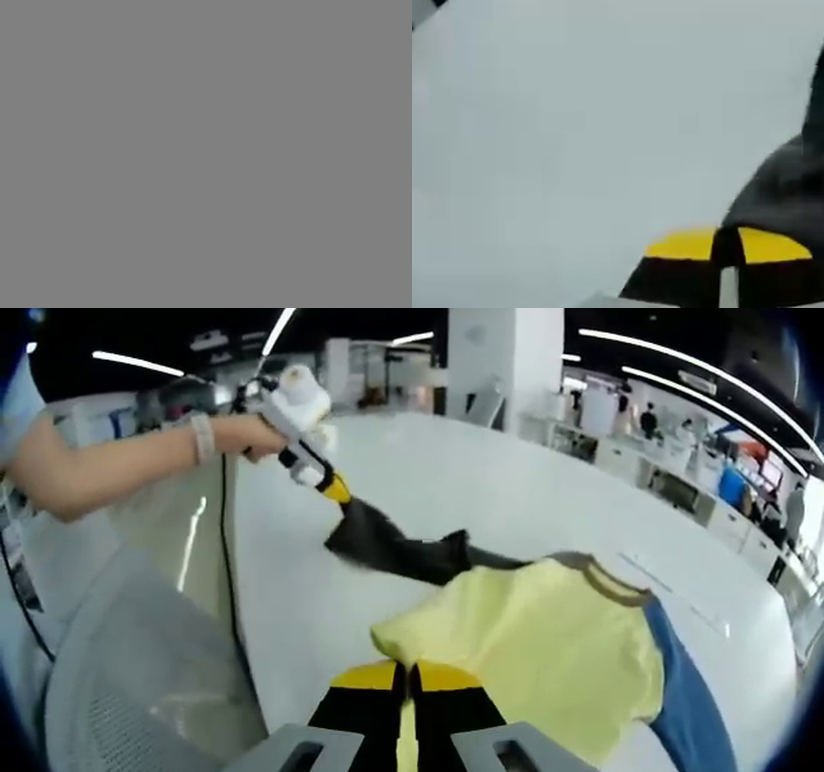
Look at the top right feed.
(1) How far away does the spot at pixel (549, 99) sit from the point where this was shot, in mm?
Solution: Its depth is about 318mm.
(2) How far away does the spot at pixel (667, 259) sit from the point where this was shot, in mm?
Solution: Its depth is about 92mm.
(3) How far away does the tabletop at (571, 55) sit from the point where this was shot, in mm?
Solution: Its depth is about 343mm.
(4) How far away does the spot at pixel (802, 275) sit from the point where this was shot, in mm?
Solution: Its depth is about 68mm.
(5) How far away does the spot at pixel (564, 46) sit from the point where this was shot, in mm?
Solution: Its depth is about 360mm.
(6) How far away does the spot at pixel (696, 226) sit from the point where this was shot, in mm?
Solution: Its depth is about 188mm.
